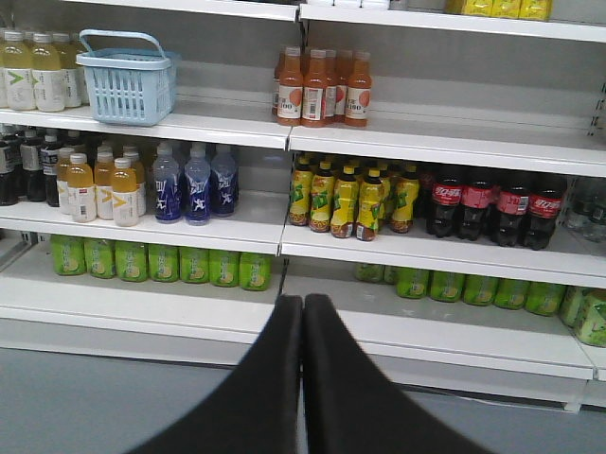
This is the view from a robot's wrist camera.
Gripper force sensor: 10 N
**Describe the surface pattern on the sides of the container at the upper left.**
a woven, basket-like pattern

**Of the spot at pixel [264, 229] and the basket at pixel [126, 84], is the latter farther from the camera? (yes/no)**
No.

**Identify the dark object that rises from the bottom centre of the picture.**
It is part of the gripper, seen as a dark silhouette with a narrow upright tip.

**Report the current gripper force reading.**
10 N

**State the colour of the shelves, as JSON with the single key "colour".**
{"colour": "white"}

